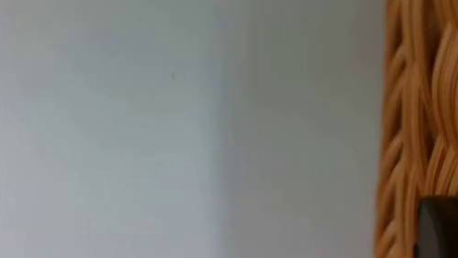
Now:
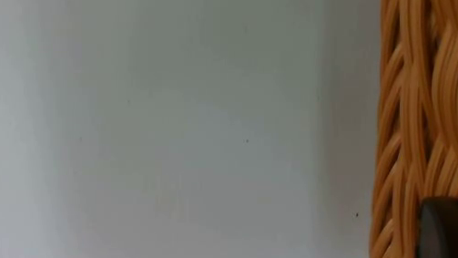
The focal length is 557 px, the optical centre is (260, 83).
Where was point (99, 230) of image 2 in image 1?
out of view
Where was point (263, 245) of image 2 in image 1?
out of view
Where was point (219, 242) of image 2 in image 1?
out of view
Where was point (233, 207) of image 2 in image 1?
out of view
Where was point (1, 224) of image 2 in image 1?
out of view
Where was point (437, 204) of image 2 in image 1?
on the gripper
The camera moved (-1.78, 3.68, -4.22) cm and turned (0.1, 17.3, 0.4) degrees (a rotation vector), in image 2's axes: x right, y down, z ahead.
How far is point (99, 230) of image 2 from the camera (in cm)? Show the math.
Same point in image 1: out of view, so can't triangulate
Depth: about 24.3 cm
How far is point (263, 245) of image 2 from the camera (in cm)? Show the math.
Same point in image 1: out of view, so can't triangulate
Depth: about 28.6 cm
